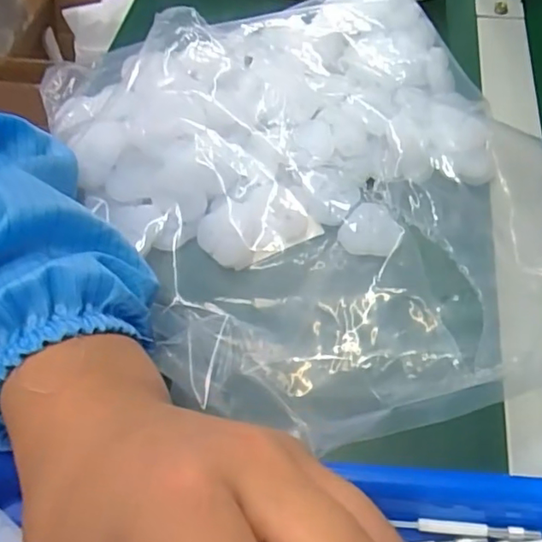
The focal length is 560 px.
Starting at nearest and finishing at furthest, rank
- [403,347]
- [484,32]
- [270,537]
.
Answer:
1. [270,537]
2. [403,347]
3. [484,32]

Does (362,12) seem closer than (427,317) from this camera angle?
No

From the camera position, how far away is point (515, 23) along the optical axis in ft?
1.470

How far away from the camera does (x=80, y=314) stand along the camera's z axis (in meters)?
0.248

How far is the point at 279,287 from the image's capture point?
1.088 feet

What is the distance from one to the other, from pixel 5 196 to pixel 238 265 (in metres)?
0.128

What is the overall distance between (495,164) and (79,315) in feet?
0.852

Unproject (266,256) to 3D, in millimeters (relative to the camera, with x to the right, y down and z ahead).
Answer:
(-1, -10, 340)

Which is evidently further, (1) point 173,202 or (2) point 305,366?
(1) point 173,202

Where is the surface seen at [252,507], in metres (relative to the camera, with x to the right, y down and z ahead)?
(-0.004, 0.062, 0.157)

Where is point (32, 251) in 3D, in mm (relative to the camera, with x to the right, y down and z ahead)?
(-105, -10, 266)

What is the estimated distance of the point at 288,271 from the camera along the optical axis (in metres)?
0.336

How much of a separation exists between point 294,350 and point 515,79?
400mm

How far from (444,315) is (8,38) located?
1.415 meters

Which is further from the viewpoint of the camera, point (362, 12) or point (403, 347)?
point (362, 12)

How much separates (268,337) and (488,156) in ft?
0.599

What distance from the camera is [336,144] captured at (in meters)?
0.351

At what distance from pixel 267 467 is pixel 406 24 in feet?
1.110

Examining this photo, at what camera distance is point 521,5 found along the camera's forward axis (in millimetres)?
439

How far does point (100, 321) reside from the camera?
0.252 m

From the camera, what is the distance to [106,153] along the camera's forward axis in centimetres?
36.2

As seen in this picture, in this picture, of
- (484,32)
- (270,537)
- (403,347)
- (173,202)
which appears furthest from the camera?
(484,32)

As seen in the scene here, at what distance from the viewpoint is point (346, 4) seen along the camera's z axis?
1.250ft
